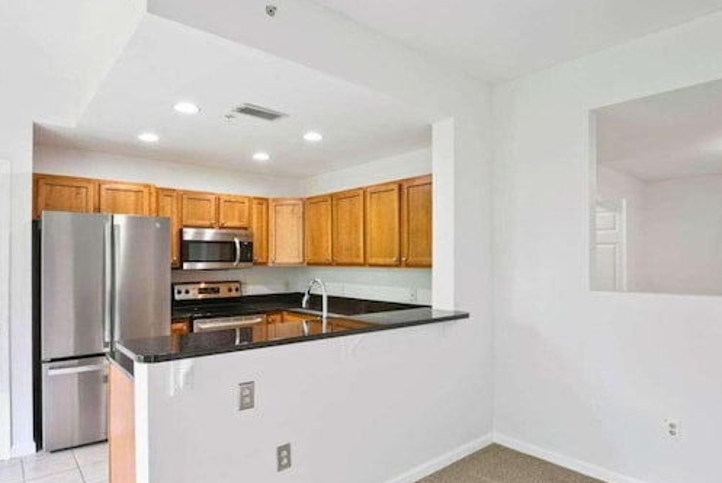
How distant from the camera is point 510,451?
331 centimetres

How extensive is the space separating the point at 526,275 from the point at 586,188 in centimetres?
74

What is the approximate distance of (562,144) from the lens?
3.20 metres

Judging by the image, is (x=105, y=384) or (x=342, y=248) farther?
(x=342, y=248)

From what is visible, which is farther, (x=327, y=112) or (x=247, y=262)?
(x=247, y=262)

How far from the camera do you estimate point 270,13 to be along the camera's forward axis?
2.27m

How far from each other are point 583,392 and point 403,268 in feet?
6.11

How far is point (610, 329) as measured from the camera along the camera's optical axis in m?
2.93

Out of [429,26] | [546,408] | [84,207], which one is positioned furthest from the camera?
[84,207]

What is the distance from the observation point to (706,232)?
562 cm

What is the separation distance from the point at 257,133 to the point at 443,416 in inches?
104

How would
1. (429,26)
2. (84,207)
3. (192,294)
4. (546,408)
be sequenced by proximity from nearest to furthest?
(429,26) < (546,408) < (84,207) < (192,294)

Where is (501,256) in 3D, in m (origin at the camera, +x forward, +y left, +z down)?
(3.52, -1.12, 0.13)

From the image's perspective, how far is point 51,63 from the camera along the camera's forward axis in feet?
10.5

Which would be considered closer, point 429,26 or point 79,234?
point 429,26

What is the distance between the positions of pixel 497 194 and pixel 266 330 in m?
2.21

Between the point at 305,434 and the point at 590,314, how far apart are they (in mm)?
2069

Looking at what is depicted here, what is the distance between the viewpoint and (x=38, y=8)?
99.3 inches

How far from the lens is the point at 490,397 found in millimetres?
3493

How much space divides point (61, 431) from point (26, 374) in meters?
0.51

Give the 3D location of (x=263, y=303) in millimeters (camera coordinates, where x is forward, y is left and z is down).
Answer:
(5242, 1188, 756)

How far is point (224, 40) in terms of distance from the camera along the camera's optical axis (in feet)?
7.01

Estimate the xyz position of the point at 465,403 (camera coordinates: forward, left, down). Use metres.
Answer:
(3.26, -0.78, 1.22)
